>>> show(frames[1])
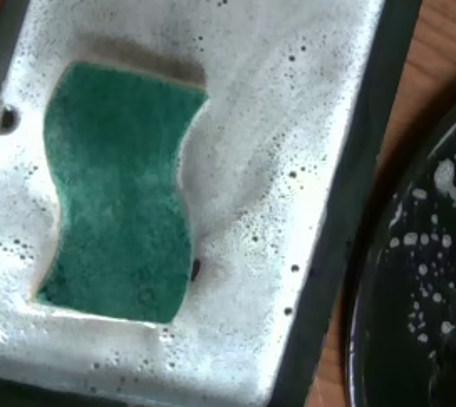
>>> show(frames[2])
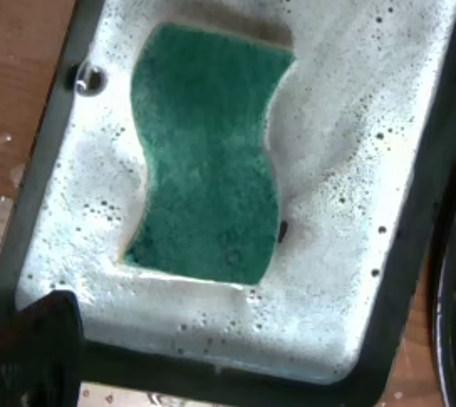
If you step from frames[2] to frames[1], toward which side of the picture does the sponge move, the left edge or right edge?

Left edge.

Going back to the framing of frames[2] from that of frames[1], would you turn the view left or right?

Left.

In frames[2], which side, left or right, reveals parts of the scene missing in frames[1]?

Left.

